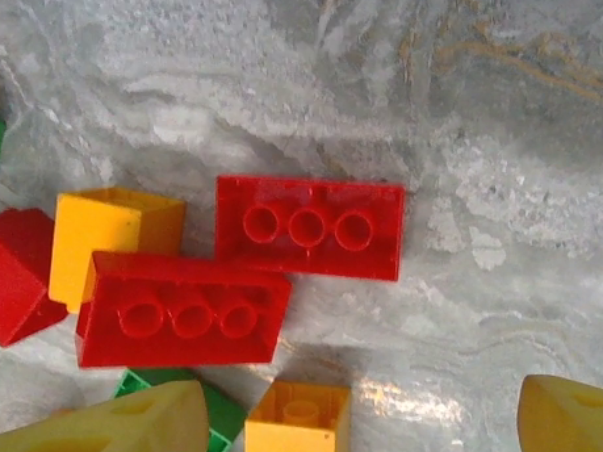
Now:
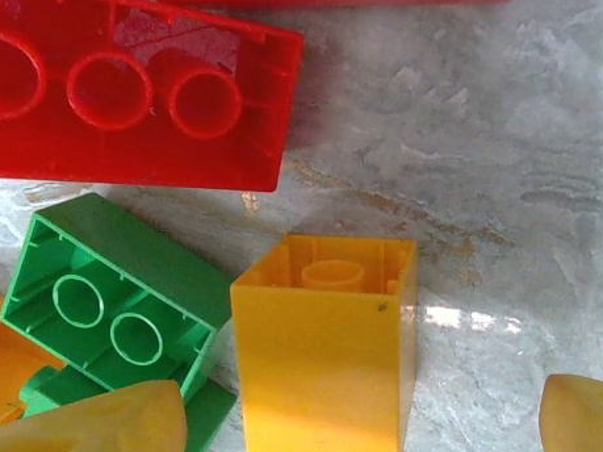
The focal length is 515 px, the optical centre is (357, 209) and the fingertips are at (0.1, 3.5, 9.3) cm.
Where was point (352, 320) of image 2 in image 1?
[310, 443]
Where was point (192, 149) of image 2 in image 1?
[229, 343]
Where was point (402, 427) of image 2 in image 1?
out of view
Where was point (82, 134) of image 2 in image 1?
[176, 340]
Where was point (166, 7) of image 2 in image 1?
[225, 280]
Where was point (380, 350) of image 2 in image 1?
out of view
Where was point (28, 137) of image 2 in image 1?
[150, 345]
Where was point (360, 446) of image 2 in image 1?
out of view
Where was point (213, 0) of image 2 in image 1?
[247, 268]
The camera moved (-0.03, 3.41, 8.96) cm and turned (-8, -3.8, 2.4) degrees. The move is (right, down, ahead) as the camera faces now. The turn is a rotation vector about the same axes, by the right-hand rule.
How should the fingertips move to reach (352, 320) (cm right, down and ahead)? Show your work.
Match in image 1: (310, 443)
Lens distortion: small
Without the rotation = (310, 443) rotated by (8, 3.8, -2.4) degrees = (354, 361)
Shift in y = 361 - 320 = 41 px
Pixels from centre = 361 - 209 = 152 px
Depth = (focal length * move down - pixels from centre * move ahead) / shift = (515 * 3.41 - 152 * 8.96) / 41 = (1756.15 - 1361.92) / 41 = 394.23 / 41 = 9.6 cm
Right of the camera = (x - centre x) * depth / focal length = (352 - 357) * 9.6 / 515 = -0.1 cm
Down from the camera = (y - centre y) * depth / focal length = (320 - 209) * 9.6 / 515 = 2.1 cm
Offset = (right, down, depth) - fingertips = (-0.1, 2.1, 9.6) - (0.1, 3.5, 9.3) = (-0.2, -1.4, 0.3) cm
If I closed now, would that point be between the fingertips? maybe
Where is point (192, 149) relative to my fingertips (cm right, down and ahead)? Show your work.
Match in image 1: (229, 343)
Lens distortion: small
Without the rotation = (229, 343) rotated by (8, 3.8, -2.4) degrees = (272, 271)
Shift in y = 271 - 149 = 122 px
Pixels from centre = 271 - 209 = 62 px
Depth = (focal length * move down - pixels from centre * move ahead) / shift = (515 * 3.41 - 62 * 8.96) / 122 = (1756.15 - 555.52) / 122 = 1200.63 / 122 = 9.8 cm
Right of the camera = (x - centre x) * depth / focal length = (192 - 357) * 9.8 / 515 = -3.1 cm
Down from the camera = (y - centre y) * depth / focal length = (149 - 209) * 9.8 / 515 = -1.1 cm
Offset = (right, down, depth) - fingertips = (-3.1, -1.1, 9.8) - (0.1, 3.5, 9.3) = (-3.2, -4.6, 0.5) cm
If I closed now, would that point be between the fingertips? no
